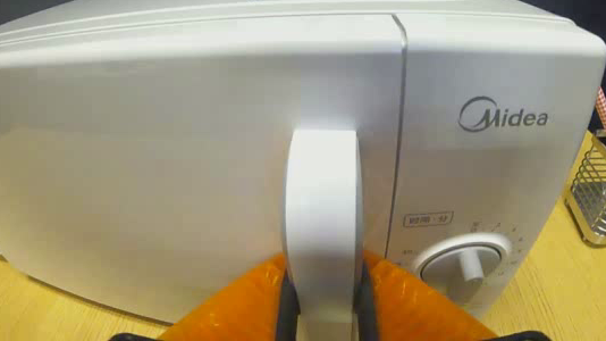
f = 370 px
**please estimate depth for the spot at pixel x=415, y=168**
0.116 m

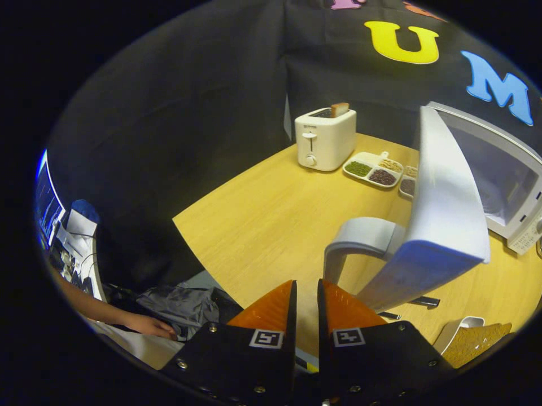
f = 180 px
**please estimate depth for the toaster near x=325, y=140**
0.422 m

